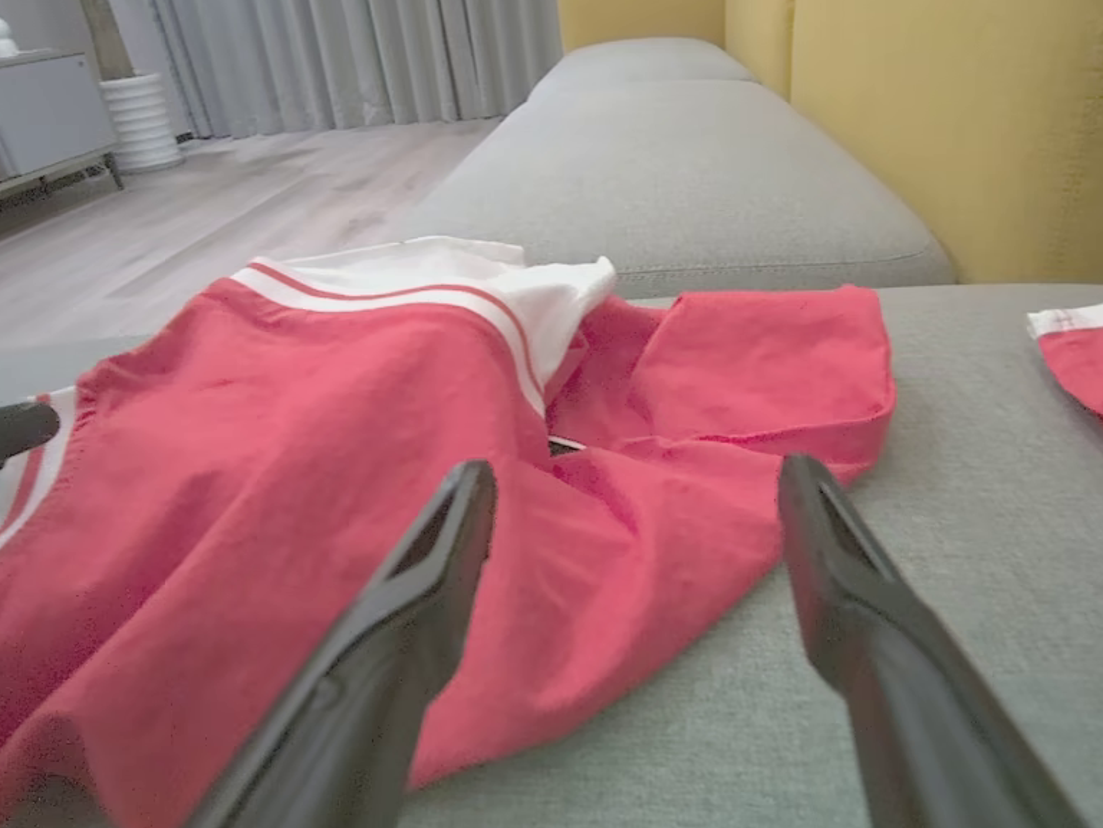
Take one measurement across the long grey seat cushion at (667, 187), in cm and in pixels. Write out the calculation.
Real span ≈ 48.7 cm
Endpoints: (427, 198), (876, 179)
Span in pixels = sqrt((876 - 427)^2 + (198 - 179)^2) = 449 px
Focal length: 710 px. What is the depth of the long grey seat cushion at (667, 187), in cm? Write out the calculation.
Depth = focal length * real span / span in pixels = 710 * 48.7 / 449 = 77.0 cm
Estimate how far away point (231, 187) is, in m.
2.544
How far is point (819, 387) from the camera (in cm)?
27.0
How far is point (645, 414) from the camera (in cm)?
28.1
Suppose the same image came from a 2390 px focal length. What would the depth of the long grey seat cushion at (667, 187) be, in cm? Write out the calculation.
Depth = focal length * real span / span in pixels = 2390 * 48.7 / 449 = 259.2 cm
